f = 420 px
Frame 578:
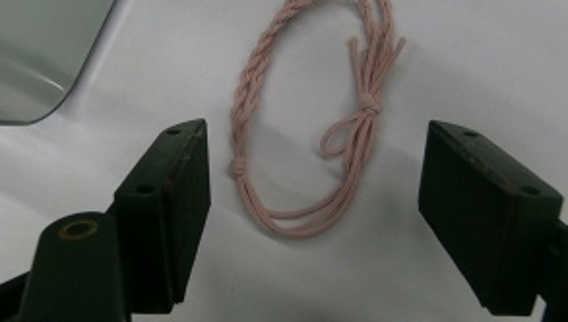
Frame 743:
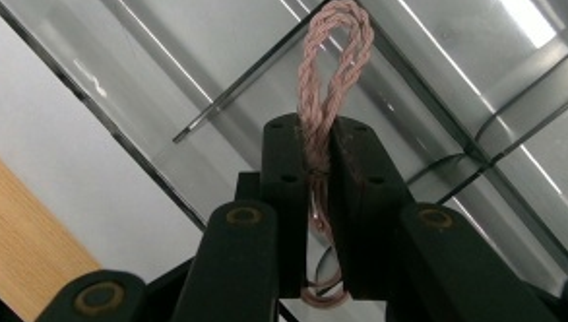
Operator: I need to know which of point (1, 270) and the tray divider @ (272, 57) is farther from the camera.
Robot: point (1, 270)
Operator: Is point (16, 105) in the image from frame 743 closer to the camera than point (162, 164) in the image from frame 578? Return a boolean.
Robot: false
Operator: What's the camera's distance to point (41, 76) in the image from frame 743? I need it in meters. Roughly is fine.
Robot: 0.14 meters
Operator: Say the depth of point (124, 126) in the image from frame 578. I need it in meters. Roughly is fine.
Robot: 0.12 meters
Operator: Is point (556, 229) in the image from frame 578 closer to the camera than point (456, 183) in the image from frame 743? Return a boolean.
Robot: true
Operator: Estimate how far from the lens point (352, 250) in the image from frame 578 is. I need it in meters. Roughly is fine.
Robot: 0.12 meters
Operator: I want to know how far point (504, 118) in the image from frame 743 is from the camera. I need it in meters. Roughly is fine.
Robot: 0.13 meters
